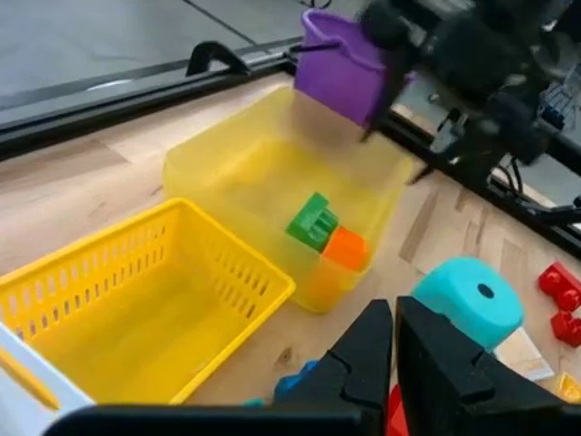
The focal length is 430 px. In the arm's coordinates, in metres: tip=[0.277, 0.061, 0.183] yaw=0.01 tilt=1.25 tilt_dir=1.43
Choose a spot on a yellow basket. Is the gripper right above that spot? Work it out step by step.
Yellow basket: pixel (126, 302)
Spot straight below the gripper: below the picture
Error right in the picture: about -0.097 m
Error up in the picture: about 0.133 m
Picture right, in the arm's axes = (cos(yaw), sin(yaw)) = (cos(0.01), sin(0.01)) = (1.000, 0.010)
Picture up, in the arm's axes = (-sin(yaw), cos(yaw)) = (-0.010, 1.000)
Move = error right * picture right + error up * picture up = -0.097 * (1.000, 0.010) + 0.133 * (-0.010, 1.000) = (-0.098, 0.132) m
New position = tip + move = (0.277, 0.061) + (-0.098, 0.132) = (0.179, 0.193) m
Distance to move = sqrt((-0.098)^2 + 0.132^2) = 0.164 m
Lined up (within 0.02 m)? 0.164 >= 0.02, so no
